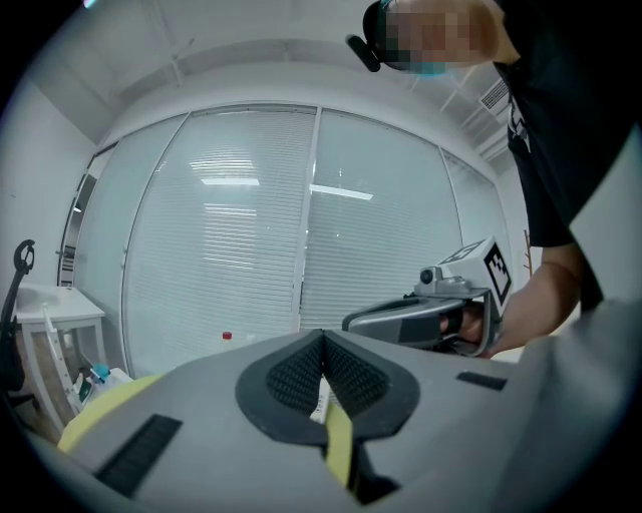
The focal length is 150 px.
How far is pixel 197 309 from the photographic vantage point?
60.7 centimetres

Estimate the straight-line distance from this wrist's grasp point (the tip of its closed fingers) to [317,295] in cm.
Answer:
60.6

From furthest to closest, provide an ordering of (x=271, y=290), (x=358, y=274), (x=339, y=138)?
(x=339, y=138)
(x=358, y=274)
(x=271, y=290)

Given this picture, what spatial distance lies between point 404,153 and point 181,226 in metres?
1.551

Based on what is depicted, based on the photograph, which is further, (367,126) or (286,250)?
(367,126)

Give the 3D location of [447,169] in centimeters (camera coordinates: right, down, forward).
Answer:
(108.4, -74.5, 96.6)

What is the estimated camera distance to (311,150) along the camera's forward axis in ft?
2.680

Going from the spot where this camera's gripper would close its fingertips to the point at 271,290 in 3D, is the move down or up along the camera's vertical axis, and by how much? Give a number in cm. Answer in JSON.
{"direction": "down", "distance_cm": 10.3}

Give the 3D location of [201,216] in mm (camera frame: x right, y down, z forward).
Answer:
(-648, -214, 678)

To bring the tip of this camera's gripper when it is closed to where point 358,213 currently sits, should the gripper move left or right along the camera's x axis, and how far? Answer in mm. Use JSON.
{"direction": "right", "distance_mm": 195}

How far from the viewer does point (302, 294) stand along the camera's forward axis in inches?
27.21

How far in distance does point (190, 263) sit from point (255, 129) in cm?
94.9

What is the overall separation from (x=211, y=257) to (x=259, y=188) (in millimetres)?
435

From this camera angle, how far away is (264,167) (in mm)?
767

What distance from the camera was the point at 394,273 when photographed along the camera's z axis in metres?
0.768

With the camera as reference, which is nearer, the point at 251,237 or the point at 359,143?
the point at 251,237

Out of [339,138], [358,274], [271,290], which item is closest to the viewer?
[271,290]

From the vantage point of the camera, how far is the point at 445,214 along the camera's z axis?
0.880m

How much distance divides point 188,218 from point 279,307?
2.294 feet

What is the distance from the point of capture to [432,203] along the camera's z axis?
87.8cm

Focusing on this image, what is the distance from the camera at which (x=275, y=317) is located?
65.7 cm

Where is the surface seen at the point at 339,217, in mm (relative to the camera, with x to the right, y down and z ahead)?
(95, -203, 776)

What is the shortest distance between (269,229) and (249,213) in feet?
0.466

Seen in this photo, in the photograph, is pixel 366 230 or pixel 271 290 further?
pixel 366 230

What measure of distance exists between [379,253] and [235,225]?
0.761 m

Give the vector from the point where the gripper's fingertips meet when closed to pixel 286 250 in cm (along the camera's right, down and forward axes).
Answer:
(-17.5, -8.0, 60.1)

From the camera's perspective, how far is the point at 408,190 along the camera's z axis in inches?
34.07
